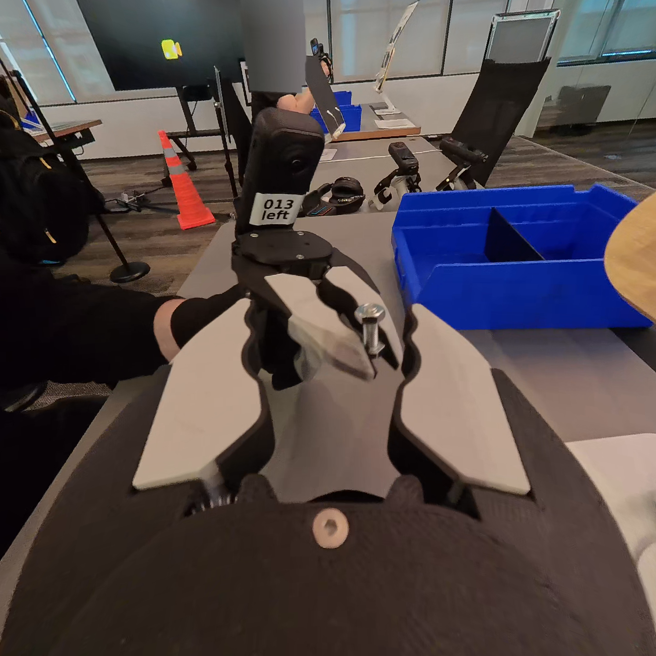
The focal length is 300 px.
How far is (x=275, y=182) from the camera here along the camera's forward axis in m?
0.20

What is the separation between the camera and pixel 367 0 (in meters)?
3.51

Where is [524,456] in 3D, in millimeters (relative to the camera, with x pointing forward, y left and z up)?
(66, -44, -28)

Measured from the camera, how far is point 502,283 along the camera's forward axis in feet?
0.99

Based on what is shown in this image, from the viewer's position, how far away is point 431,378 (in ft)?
0.28

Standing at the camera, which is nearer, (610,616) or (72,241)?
(610,616)

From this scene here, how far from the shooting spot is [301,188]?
21.5 centimetres

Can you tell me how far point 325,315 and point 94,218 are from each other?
3772 mm

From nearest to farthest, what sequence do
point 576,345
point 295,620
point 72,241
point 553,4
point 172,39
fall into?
1. point 295,620
2. point 576,345
3. point 72,241
4. point 172,39
5. point 553,4

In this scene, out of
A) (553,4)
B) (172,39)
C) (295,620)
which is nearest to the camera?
(295,620)

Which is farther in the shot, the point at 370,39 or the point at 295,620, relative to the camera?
the point at 370,39

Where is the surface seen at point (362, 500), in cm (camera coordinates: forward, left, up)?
(23.4, -2.7, -13.4)

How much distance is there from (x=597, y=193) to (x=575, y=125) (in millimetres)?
5518

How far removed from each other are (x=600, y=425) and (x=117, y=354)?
0.48m

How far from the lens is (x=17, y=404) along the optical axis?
1.17 m

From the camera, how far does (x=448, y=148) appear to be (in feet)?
2.59

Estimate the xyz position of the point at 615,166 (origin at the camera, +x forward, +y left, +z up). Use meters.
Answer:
(3.022, -3.012, 1.703)

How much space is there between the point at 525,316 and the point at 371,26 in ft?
16.70

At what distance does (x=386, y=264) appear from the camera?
49.0 cm

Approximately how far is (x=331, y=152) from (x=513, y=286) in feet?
4.55

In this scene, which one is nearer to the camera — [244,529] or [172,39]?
[244,529]

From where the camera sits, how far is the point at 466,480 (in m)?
0.06

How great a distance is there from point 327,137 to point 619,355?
1.42 metres
